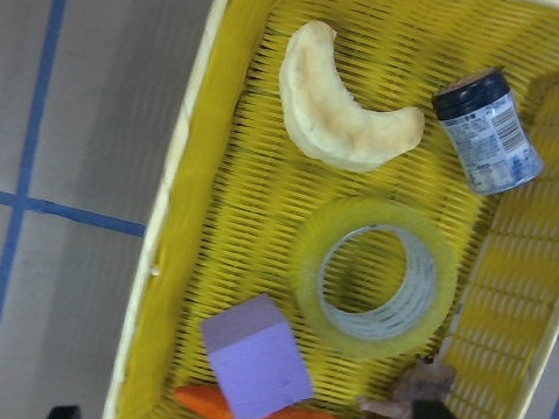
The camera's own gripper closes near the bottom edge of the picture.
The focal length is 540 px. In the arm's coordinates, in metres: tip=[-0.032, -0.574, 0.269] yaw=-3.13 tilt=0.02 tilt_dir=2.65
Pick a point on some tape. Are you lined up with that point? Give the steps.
Tape: at (396, 327)
Where the gripper would land: (217, 258)
Error right in the image ≈ 0.125 m
Error up in the image ≈ -0.045 m
Image right, in the arm's axes = (cos(yaw), sin(yaw)) = (cos(-3.13), sin(-3.13)) = (-1.000, -0.012)
Image up, in the arm's axes = (-sin(yaw), cos(yaw)) = (0.012, -1.000)
Move = error right · image right + error up · image up = 0.125 · (-1.000, -0.012) + (-0.045) · (0.012, -1.000) = (-0.126, 0.043) m
New position = tip + move = (-0.032, -0.574) + (-0.126, 0.043) = (-0.158, -0.531) m
Length of the move = √((-0.126)² + 0.043²) = 0.133 m
Lined up (within 0.02 m)? 0.133 ≥ 0.02, so no
